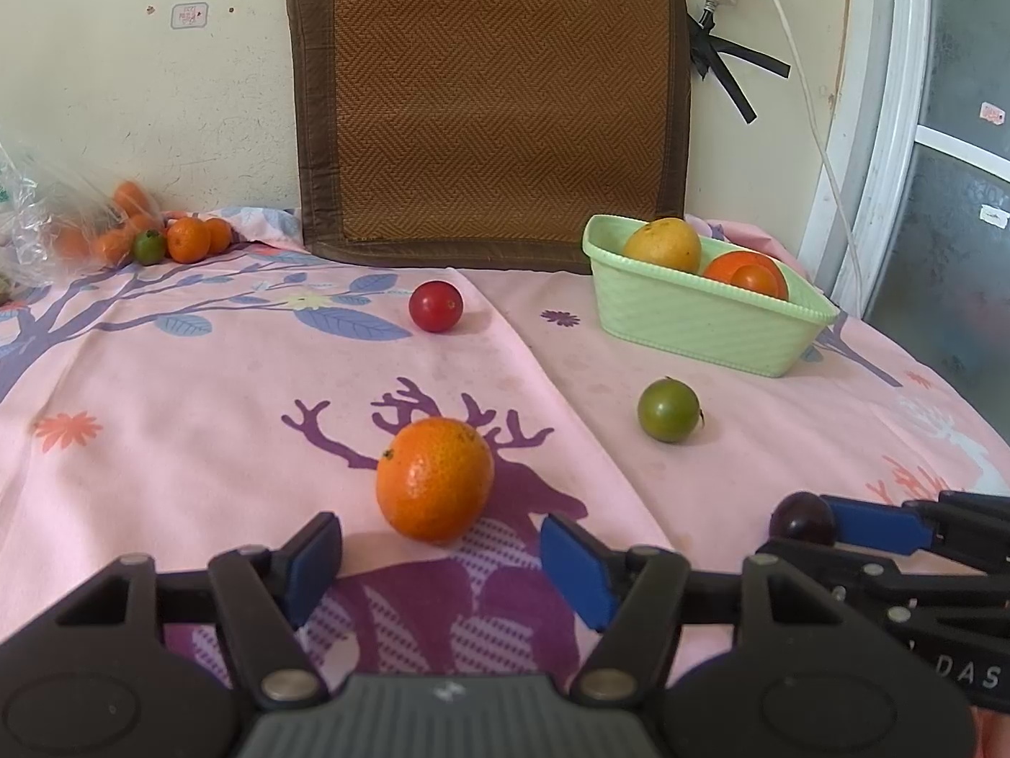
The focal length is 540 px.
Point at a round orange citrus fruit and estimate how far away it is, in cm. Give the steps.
Position in the image: (434, 475)
Edge pixels: (398, 531), (471, 428)
Size in the image = sqrt((471 - 398)**2 + (531 - 428)**2) = 126 px
True size ~ 3.8 cm
Distance = focal length * true size / size in the image = 540 * 3.8 / 126 = 16.3 cm
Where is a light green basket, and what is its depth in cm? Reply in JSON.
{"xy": [666, 308], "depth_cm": 29.5}
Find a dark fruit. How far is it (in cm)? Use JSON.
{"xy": [802, 516], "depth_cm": 16.5}
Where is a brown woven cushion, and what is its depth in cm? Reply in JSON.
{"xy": [493, 81], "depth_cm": 42.4}
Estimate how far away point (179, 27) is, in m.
0.34
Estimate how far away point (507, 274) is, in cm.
40.6
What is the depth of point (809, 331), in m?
0.27
